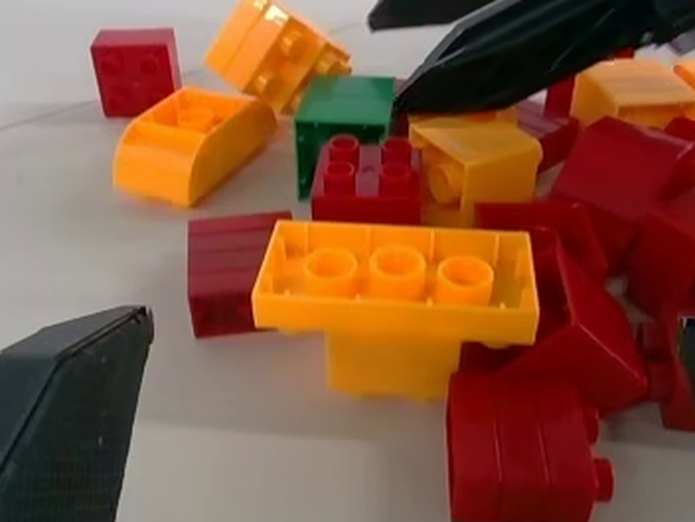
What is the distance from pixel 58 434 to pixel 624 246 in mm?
181

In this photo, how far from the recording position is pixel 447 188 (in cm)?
23.6

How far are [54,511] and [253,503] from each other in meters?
0.10

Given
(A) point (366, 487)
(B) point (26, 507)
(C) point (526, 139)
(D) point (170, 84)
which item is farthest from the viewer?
(D) point (170, 84)

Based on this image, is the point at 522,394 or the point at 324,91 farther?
the point at 324,91

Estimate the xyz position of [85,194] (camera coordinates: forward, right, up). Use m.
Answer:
(0.274, -0.091, 0.023)

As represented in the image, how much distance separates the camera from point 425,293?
0.582ft

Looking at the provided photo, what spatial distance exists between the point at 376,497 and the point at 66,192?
0.552 ft

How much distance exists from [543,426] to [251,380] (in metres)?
0.07

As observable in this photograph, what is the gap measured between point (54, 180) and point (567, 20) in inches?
7.19

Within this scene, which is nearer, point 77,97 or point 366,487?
point 366,487

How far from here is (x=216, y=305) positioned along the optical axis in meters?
0.21

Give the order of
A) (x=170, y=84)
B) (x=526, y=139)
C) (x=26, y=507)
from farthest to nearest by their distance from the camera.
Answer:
(x=170, y=84), (x=526, y=139), (x=26, y=507)

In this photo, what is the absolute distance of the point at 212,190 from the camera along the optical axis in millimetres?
279

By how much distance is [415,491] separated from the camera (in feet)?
0.55

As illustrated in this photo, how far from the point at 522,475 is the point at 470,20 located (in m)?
0.14

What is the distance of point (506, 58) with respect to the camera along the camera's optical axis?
0.23m

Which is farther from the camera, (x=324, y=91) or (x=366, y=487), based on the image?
(x=324, y=91)

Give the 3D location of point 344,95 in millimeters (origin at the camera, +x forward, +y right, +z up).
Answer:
(278, -1, 58)

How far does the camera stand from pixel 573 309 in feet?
0.56

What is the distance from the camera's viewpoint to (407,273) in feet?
0.57

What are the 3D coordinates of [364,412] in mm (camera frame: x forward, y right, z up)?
(189, 4, -37)

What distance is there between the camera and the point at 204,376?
19.9cm
